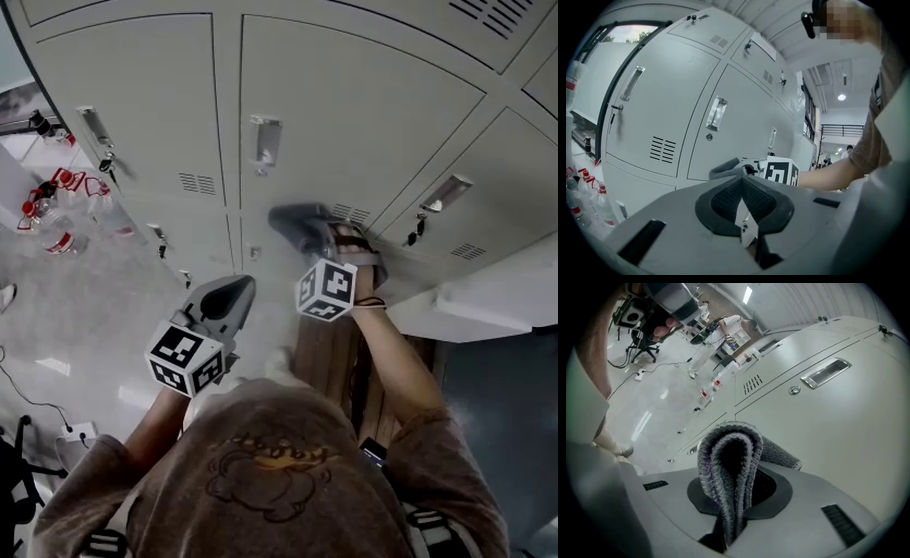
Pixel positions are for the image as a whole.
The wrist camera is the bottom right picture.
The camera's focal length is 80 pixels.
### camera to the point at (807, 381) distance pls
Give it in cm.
11.2 centimeters.

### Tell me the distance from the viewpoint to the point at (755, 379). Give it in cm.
24.0 centimeters.

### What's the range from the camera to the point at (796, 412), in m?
0.106 meters.

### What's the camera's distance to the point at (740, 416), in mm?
191 millimeters.

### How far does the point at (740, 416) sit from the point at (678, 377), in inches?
70.3 inches.

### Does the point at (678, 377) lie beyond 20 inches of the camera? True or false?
True.

